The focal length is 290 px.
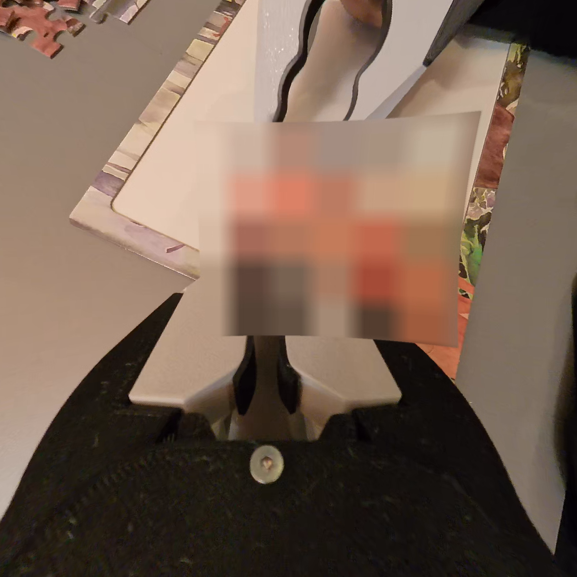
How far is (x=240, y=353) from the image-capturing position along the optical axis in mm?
76

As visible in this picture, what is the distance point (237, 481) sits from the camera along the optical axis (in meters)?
0.05

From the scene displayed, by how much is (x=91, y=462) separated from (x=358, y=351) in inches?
2.47

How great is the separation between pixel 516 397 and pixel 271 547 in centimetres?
17.6

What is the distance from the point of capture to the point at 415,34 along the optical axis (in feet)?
0.36

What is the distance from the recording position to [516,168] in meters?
0.20

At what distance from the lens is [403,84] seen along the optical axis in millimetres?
118

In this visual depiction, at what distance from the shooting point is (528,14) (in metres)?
0.20

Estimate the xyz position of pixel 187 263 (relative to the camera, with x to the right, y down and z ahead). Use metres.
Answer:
(-0.053, -0.014, 0.144)

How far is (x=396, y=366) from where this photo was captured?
0.248 ft

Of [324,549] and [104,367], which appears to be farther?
[104,367]

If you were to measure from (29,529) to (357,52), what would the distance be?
0.863 ft

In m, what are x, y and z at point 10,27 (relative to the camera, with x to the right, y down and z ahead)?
(-0.161, -0.151, 0.144)

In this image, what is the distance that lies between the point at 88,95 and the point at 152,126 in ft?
0.13

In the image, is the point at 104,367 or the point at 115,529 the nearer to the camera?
the point at 115,529

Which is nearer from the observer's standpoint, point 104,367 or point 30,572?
point 30,572

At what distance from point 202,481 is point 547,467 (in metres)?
0.20

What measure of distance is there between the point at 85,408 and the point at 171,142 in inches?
5.70

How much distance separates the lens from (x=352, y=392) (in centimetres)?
6.9

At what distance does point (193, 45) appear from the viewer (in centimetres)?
16.6

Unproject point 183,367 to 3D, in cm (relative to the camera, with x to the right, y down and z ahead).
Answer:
(-2.7, 1.9, 7.1)
